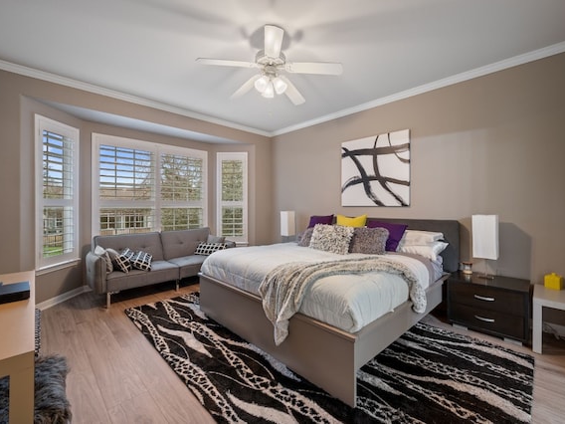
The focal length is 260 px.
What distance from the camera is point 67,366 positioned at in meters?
1.84

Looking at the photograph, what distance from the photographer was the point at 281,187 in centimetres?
530

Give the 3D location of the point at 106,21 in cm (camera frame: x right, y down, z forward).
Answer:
(-148, -160, 216)

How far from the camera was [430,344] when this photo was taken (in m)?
2.39

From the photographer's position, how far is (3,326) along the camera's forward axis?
4.07 feet

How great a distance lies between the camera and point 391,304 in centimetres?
200

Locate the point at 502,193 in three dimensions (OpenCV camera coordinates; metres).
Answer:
(2.41, -0.20, 2.83)

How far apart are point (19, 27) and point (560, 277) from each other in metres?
5.46

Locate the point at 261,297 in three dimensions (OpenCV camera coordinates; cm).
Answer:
(-18, 73, 221)

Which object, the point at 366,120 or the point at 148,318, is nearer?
the point at 148,318

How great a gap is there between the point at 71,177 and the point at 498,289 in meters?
5.32

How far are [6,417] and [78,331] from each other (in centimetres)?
152

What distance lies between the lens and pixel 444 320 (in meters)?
2.91

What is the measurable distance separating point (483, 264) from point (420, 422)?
2.15 metres

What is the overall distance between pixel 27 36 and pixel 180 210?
302cm

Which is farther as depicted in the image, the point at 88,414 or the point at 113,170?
the point at 113,170

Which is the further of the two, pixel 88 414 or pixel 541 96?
pixel 541 96

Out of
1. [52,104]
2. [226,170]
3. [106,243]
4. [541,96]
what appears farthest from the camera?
[226,170]

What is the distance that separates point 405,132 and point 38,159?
470 centimetres

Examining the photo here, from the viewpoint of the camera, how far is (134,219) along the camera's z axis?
4.37 m

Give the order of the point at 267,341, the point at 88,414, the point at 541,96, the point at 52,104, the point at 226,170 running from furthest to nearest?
1. the point at 226,170
2. the point at 52,104
3. the point at 541,96
4. the point at 267,341
5. the point at 88,414

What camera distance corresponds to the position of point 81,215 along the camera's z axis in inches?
150

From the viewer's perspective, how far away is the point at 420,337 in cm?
251
